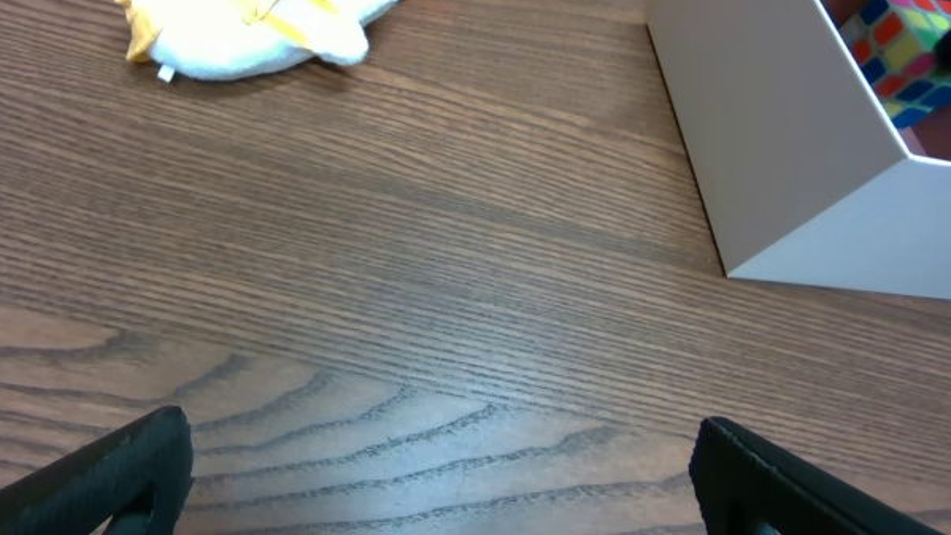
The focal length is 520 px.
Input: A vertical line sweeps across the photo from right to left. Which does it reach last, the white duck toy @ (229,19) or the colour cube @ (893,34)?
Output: the white duck toy
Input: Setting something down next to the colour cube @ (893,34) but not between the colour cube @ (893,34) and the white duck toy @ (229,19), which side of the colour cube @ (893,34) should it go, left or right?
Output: right
